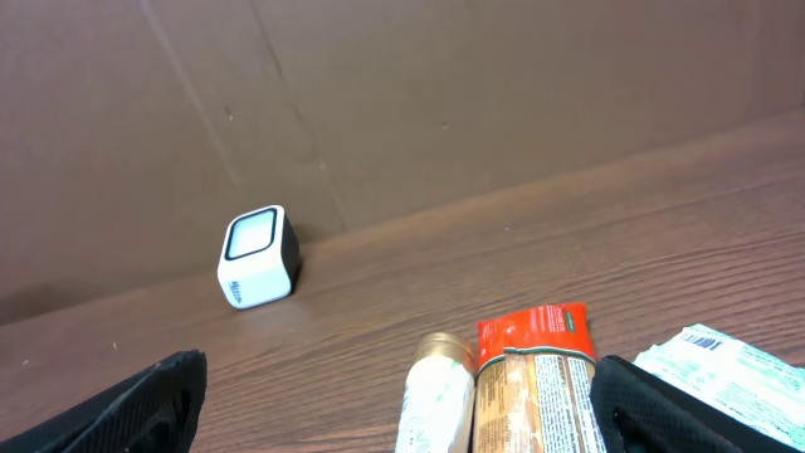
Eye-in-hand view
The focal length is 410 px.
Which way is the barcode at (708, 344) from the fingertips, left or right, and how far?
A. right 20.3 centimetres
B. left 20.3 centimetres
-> A
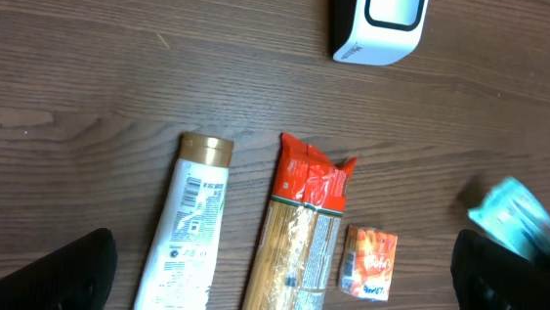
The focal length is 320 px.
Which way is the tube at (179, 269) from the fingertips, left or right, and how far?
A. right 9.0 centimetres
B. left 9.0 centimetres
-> B
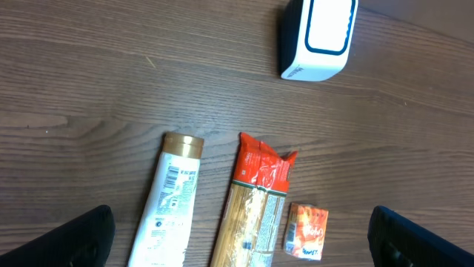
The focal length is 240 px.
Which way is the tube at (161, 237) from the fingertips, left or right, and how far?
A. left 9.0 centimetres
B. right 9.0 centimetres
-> A
